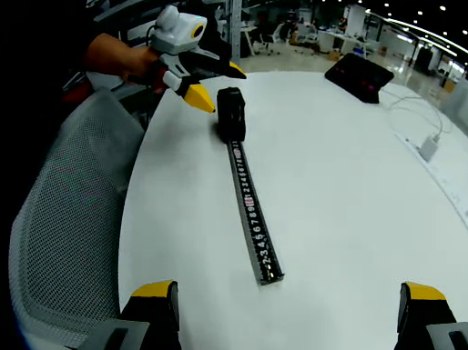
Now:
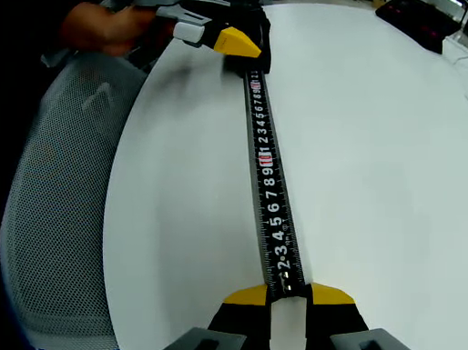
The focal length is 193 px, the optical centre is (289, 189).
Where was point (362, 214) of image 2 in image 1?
[311, 225]
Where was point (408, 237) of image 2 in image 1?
[345, 236]
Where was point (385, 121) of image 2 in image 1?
[324, 168]
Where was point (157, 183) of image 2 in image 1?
[171, 214]
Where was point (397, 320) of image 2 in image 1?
[350, 289]
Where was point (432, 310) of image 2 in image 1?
[378, 282]
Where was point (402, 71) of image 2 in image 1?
[340, 128]
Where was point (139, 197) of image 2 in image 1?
[156, 225]
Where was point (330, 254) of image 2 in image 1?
[294, 249]
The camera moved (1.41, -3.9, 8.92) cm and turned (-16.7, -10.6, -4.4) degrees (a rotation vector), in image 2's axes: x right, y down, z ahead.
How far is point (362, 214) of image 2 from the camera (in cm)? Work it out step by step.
In image 1: (311, 225)
Lens distortion: small
Without the rotation = (311, 225) rotated by (16.7, 10.6, 4.4) degrees = (347, 171)
Parallax in y = 171 - 214 = -43 px
Pixels from centre = 171 - 189 = -18 px
Depth = (focal length · move down - pixels from centre · move ahead) / parallax = (193 · (-3.9) - (-18) · 8.92) / (-43) = (-752.7 - (-160.56)) / (-43) = -592.14 / (-43) = 13.8 cm
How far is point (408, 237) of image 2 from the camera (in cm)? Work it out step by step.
In image 1: (345, 236)
Lens distortion: too large to triangulate
Estimated depth ≈ 12.8 cm
